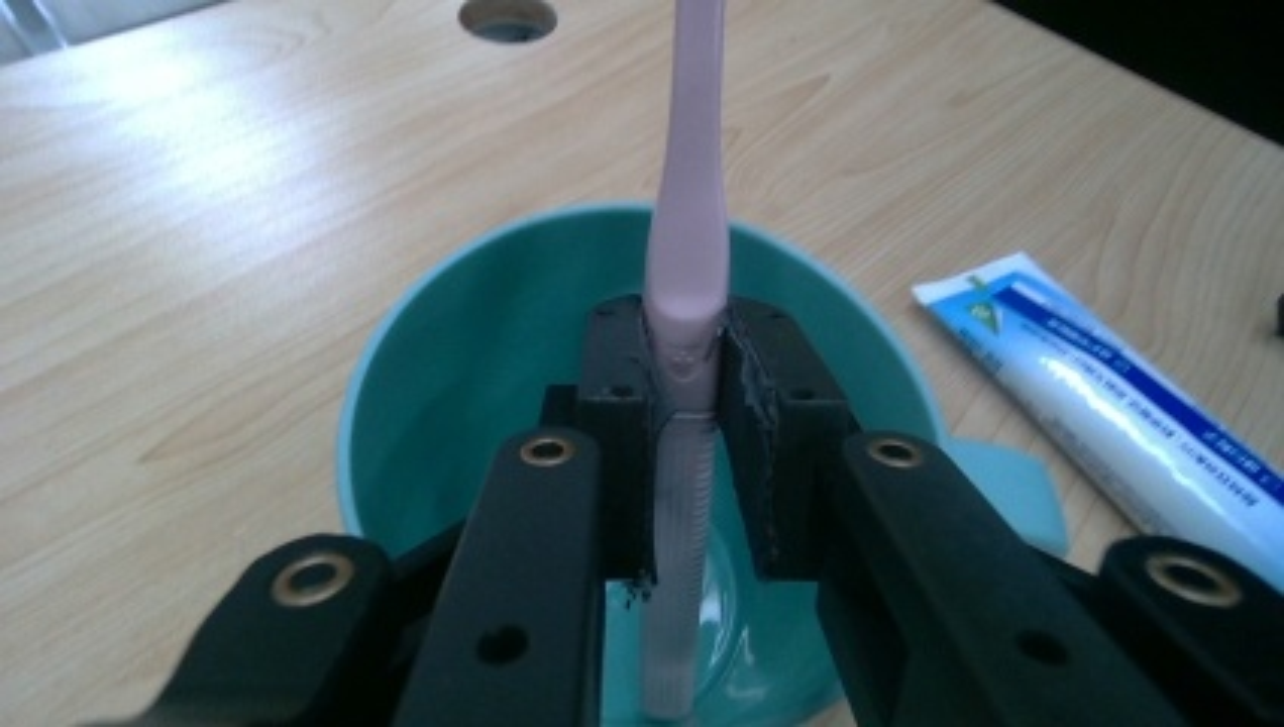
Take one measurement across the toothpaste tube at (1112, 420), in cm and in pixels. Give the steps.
True size ≈ 3.9 cm
Endpoints: (1077, 462), (1156, 370)
Size in the image = √((1156 − 1077)² + (462 − 370)²) = 121 px
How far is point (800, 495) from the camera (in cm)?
8.1
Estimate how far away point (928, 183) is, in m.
0.291
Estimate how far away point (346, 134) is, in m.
0.270
